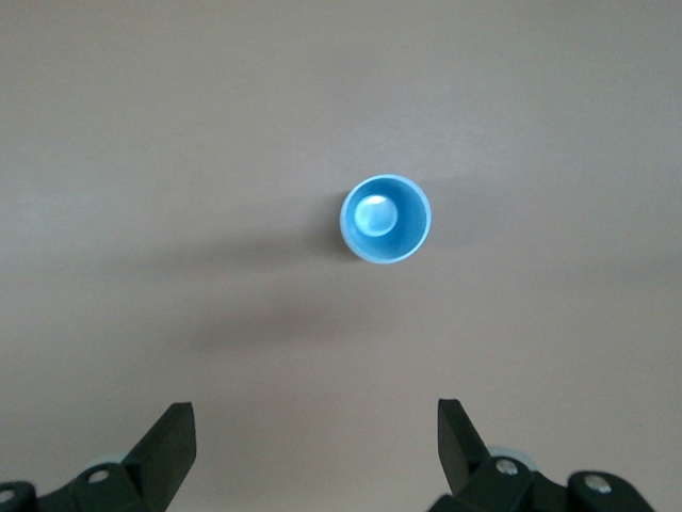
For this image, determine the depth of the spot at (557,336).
48.5 centimeters or so.
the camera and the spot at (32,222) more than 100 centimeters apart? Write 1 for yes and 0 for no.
0
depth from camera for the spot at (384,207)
Approximately 46.7 centimeters.
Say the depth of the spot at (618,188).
It's about 46.3 centimeters away.
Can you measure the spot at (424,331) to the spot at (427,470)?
Roughly 17.9 centimeters in a straight line.
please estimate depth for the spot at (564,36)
44.3 centimeters, roughly.
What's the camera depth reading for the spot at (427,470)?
50.6 centimeters, roughly.
